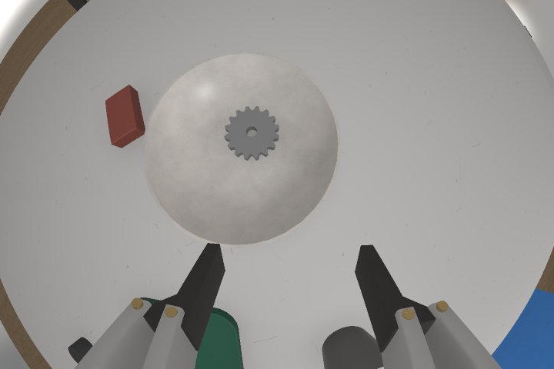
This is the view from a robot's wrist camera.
In the image from the wrist camera, what shift lines the gripper up on the block located at column 125, row 117?
That's 180 mm left and 74 mm up.
how far left-right is the gear located at column 247, row 125 relative to the hand
About 42 mm left.
Is it a move to the right to line the TCP up with the cup located at column 352, row 350? Return a boolean.
true
How far is the cup located at column 352, row 350 from the tool's pointing line, up or down, in the wrist camera image?
Offset is 141 mm down.
In 3D, how far are the fingertips from the spot at column 356, row 0?
Estimated at 365 mm.
